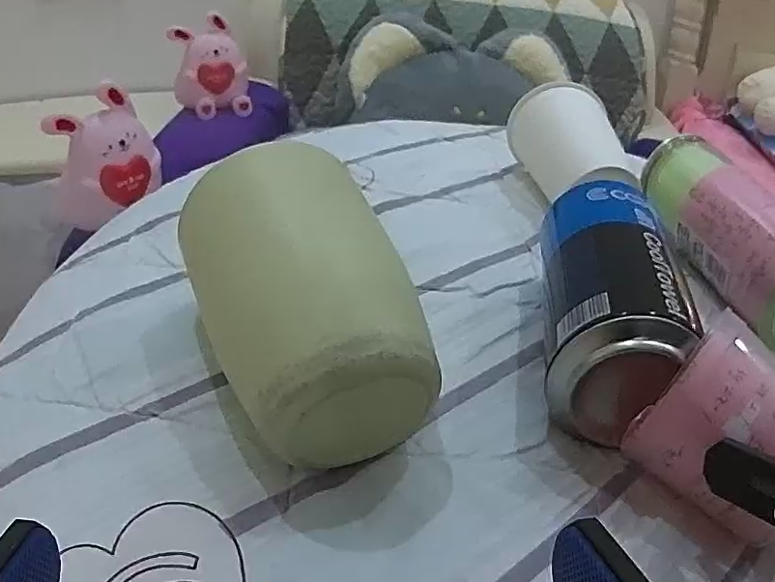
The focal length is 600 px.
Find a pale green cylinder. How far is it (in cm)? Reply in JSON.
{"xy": [306, 299], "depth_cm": 17.5}
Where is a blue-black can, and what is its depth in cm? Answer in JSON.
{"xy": [623, 325], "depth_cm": 17.4}
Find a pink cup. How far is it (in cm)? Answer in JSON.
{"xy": [731, 386], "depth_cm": 15.7}
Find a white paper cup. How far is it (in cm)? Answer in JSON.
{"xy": [564, 137], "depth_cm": 30.7}
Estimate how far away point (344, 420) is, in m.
0.177
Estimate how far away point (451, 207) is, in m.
0.333
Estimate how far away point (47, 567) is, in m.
0.102
